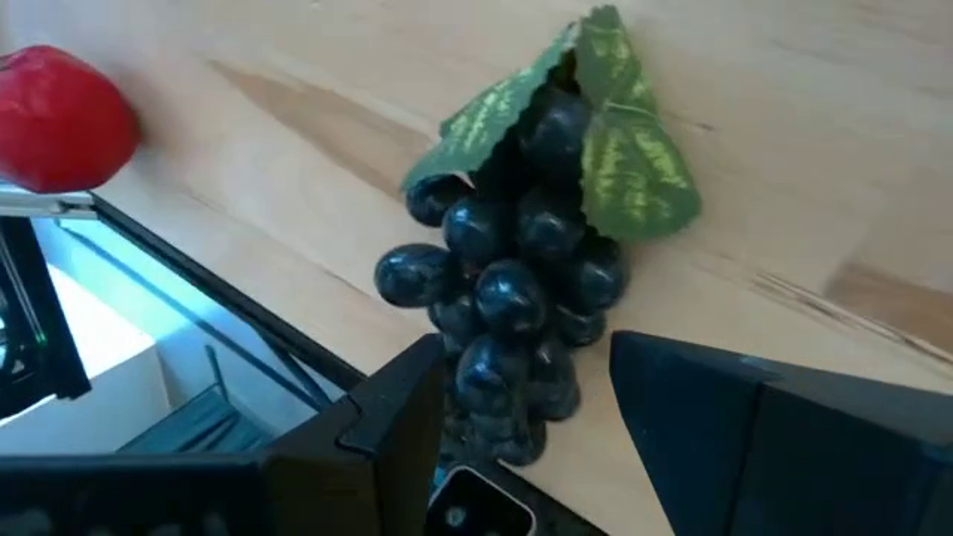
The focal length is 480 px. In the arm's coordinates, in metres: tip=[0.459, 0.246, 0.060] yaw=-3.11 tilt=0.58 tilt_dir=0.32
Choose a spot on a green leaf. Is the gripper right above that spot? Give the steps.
Green leaf: pixel (641, 194)
Going straight down, the gripper lands at: (572, 304)
Gap right in the image: about 0.009 m
Gap up in the image: about 0.028 m
Image right, in the arm's axes = (cos(yaw), sin(yaw)) = (cos(-3.11), sin(-3.11)) = (-1.000, -0.032)
Image up, in the arm's axes = (-sin(yaw), cos(yaw)) = (0.032, -1.000)
Move = gap right * image right + gap up * image up = 0.009 * (-1.000, -0.032) + 0.028 * (0.032, -1.000) = (-0.008, -0.028) m
Goal = tip + move = (0.459, 0.246) + (-0.008, -0.028) = (0.451, 0.218) m
Length of the move = sqrt((-0.008)^2 + (-0.028)^2) = 0.029 m
Lined up (within 0.02 m)? 0.029 >= 0.02, so no
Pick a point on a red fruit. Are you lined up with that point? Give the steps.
Red fruit: pixel (67, 118)
Going straight down, the gripper lands at: (572, 304)
Gap right in the image: about -0.232 m
Gap up in the image: about 0.023 m
Image right, in the arm's axes = (cos(yaw), sin(yaw)) = (cos(-3.11), sin(-3.11)) = (-1.000, -0.032)
Image up, in the arm's axes = (-sin(yaw), cos(yaw)) = (0.032, -1.000)
Move = gap right * image right + gap up * image up = -0.232 * (-1.000, -0.032) + 0.023 * (0.032, -1.000) = (0.233, -0.016) m
Goal = tip + move = (0.459, 0.246) + (0.233, -0.016) = (0.692, 0.230) m
Length of the move = sqrt(0.233^2 + (-0.016)^2) = 0.234 m
Lined up (within 0.02 m)? 0.234 >= 0.02, so no
